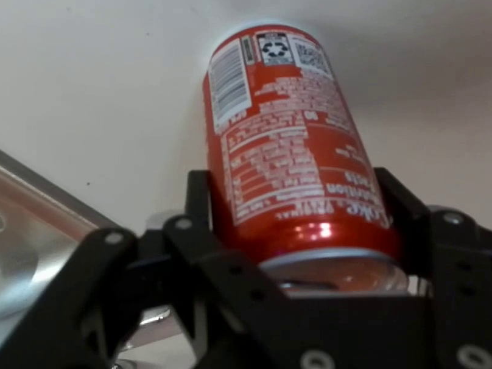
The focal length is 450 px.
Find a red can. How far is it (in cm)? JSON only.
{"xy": [298, 202], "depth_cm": 12.2}
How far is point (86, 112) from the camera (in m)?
0.216
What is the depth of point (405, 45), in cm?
19.7
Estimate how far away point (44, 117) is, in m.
0.217
